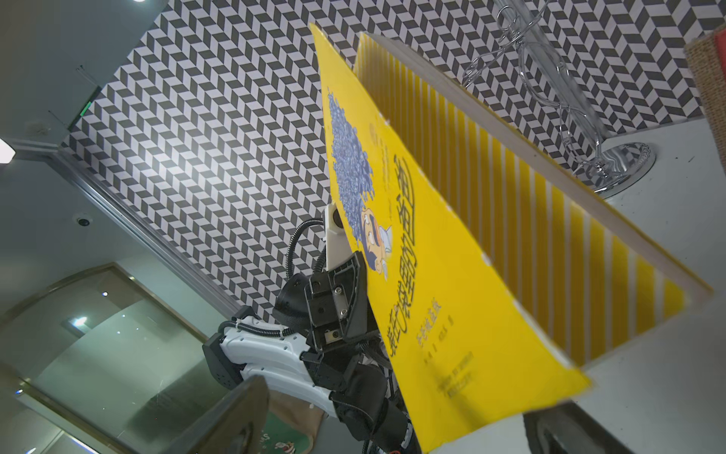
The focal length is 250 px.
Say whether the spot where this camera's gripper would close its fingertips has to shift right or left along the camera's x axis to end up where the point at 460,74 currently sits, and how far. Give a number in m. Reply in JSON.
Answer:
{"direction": "right", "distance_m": 0.198}

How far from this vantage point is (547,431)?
0.08 metres

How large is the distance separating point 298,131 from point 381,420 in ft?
1.82

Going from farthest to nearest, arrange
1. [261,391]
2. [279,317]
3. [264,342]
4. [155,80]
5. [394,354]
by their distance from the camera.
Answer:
1. [155,80]
2. [264,342]
3. [279,317]
4. [394,354]
5. [261,391]

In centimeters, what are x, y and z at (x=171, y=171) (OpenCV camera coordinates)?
(-48.3, -14.0, 59.7)

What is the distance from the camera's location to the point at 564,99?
2.013ft

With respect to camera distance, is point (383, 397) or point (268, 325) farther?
point (268, 325)

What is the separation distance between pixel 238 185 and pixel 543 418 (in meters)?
0.68

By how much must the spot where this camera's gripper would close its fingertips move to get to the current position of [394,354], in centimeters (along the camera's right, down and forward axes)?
(1.1, 1.9, 6.3)

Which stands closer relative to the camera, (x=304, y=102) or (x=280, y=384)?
(x=280, y=384)

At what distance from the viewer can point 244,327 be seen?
16.61 inches

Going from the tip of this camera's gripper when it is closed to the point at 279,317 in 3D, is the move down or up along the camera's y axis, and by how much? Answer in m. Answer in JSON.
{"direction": "down", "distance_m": 0.040}

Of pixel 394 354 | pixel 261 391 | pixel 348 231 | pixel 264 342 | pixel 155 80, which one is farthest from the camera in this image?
pixel 155 80

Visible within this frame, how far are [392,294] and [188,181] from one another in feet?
2.19

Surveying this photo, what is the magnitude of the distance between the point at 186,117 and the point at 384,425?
2.276 feet

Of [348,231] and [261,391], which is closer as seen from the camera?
[261,391]

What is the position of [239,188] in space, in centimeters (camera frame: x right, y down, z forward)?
(-33.0, -10.4, 61.2)

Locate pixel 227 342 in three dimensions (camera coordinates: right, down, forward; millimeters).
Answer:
(-243, 164, 413)

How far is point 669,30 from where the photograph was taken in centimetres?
42.0

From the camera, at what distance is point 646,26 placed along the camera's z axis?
1.441 ft

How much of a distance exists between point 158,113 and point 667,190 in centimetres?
95.8

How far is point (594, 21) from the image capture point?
19.52 inches

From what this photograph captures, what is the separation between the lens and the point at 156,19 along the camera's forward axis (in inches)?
21.05

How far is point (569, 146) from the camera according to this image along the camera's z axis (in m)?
0.63

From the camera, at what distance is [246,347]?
409 mm

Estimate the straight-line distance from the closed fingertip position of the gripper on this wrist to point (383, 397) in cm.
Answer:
25.9

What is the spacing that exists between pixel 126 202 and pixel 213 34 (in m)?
0.42
